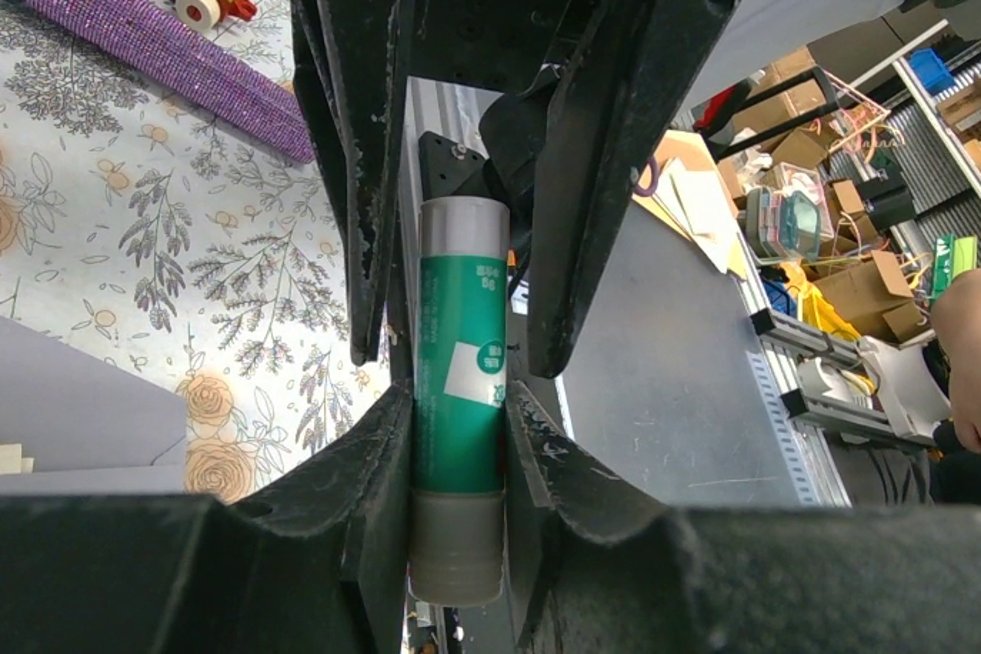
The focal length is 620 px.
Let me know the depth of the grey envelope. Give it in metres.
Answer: 0.269
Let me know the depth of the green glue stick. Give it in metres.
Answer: 0.121
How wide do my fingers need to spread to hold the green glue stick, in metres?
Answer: 0.018
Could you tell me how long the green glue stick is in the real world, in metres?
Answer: 0.081
